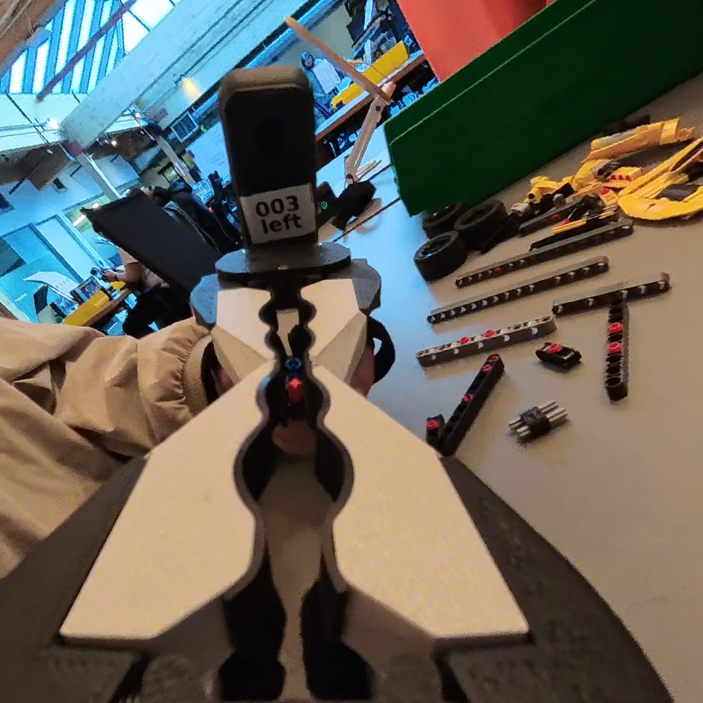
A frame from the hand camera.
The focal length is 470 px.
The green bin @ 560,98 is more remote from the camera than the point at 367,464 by 404 mm.
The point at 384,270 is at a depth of 546 mm.
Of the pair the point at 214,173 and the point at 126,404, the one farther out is the point at 214,173.
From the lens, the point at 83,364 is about 377 mm away.
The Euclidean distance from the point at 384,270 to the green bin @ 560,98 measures 214 mm.
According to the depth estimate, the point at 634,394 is 222 mm from the camera.
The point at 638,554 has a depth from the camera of 162 mm.
